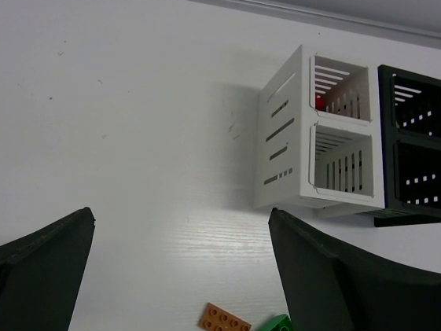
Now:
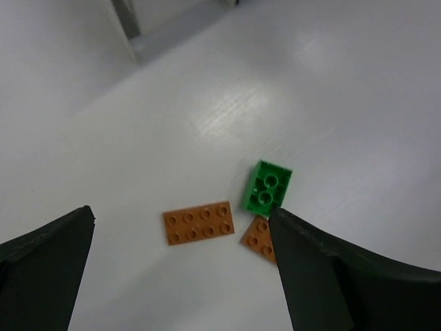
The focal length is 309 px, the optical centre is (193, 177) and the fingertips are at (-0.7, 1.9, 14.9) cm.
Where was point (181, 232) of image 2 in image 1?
[213, 323]
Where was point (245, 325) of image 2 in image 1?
out of view
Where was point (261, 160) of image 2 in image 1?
[287, 315]
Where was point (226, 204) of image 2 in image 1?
[249, 326]
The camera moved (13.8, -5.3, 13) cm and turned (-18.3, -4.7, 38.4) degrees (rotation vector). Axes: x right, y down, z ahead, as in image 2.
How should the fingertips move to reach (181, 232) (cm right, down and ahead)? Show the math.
Same point in image 1: (213, 323)
Lens distortion: small
Without the rotation = (213, 323) rotated by (18.3, 4.7, -38.4) degrees = (285, 175)
Shift in x = 285 - 181 = 104 px
Pixels from centre = 285 - 193 = 92 px
Depth = (focal length × move right - pixels from centre × move ahead) / shift = (309 × 13.8 - 92 × 13) / 104 = (4264.2 - 1196) / 104 = 3068.2 / 104 = 29.5 cm
Right of the camera = (x - centre x) × depth / focal length = (181 - 193) × 29.5 / 309 = -1.1 cm
Down from the camera = (y - centre y) × depth / focal length = (232 - 177) × 29.5 / 309 = 5.3 cm
From the fingertips = (right, down, depth) - fingertips = (-1.1, 5.3, 29.5) - (-0.7, 1.9, 14.9) = (-0.4, 3.4, 14.6) cm
Would closing now pinch that exact spot? no
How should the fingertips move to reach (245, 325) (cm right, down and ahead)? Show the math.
Same point in image 1: out of view, so can't triangulate
Depth by eye ≈ 30.1 cm
Right of the camera = (x - centre x) × depth / focal length = (245 - 193) × 30.1 / 309 = 5.1 cm
Down from the camera = (y - centre y) × depth / focal length = (325 - 177) × 30.1 / 309 = 14.4 cm
From the fingertips = (right, down, depth) - fingertips = (5.1, 14.4, 30.1) - (-0.7, 1.9, 14.9) = (5.8, 12.5, 15.2) cm
Would closing now pinch that exact spot? no
